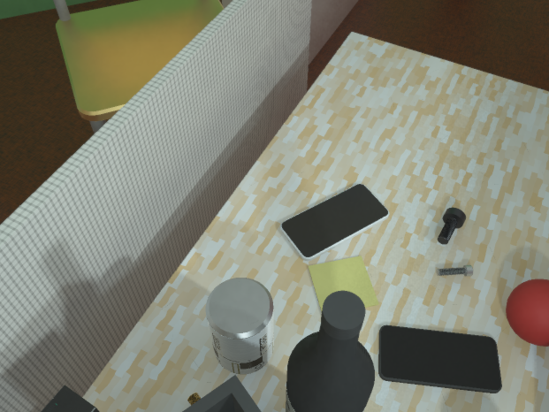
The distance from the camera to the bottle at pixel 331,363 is 412 millimetres.
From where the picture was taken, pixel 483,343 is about 666 millimetres away.
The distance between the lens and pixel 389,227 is 786 millimetres.
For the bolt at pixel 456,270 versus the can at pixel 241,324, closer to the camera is the can.
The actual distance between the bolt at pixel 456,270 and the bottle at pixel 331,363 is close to 377 millimetres.
